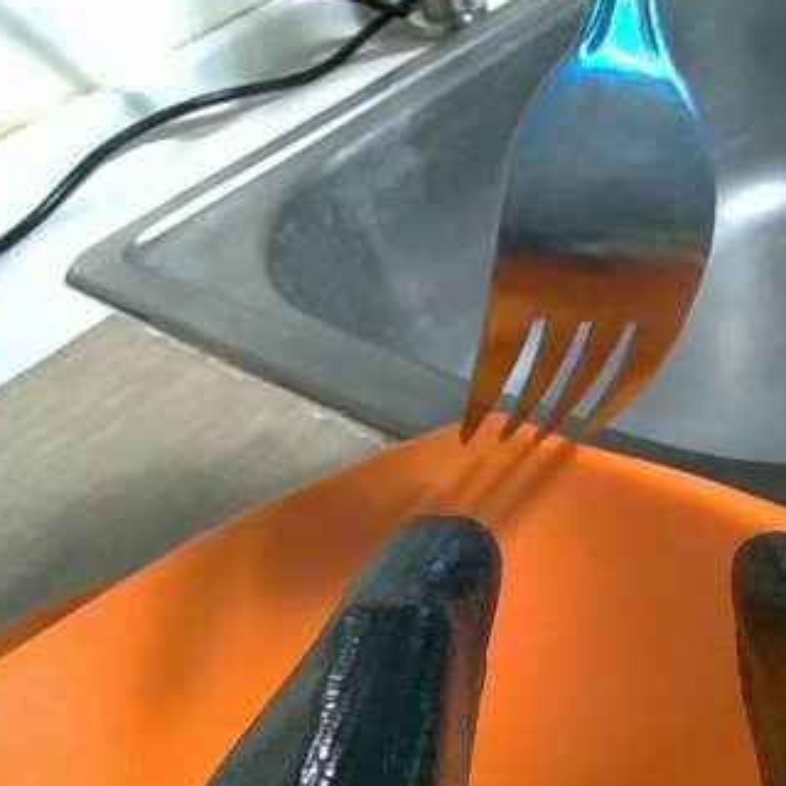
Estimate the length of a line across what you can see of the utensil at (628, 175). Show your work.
Physical span ~ 2.8 cm
Edges: (508, 155), (714, 191)
Apparent span = sqrt((714 - 508)**2 + (191 - 155)**2) = 209 px
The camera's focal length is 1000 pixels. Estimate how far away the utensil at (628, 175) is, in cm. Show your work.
Depth = focal length * physical span / apparent span = 1000 * 2.8 / 209 = 13.4 cm
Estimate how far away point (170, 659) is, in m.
0.175
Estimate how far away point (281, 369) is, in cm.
32.5
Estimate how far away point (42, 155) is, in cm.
46.2
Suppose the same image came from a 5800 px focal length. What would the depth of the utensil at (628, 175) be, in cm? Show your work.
Depth = focal length * physical span / apparent span = 5800 * 2.8 / 209 = 77.7 cm
